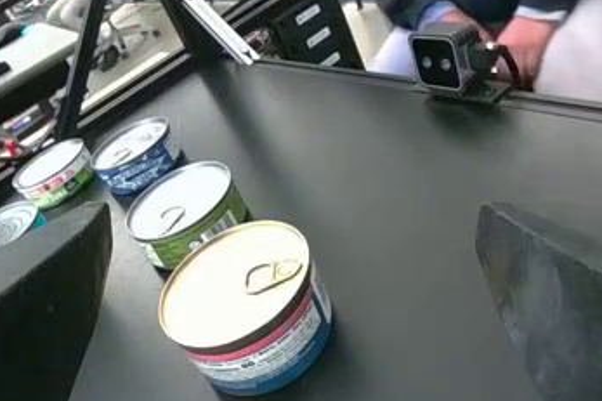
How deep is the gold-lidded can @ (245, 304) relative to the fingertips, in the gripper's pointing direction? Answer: about 12.7 cm
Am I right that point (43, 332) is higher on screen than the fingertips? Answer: no
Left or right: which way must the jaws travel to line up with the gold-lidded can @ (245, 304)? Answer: left
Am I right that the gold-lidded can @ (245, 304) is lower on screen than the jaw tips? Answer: yes
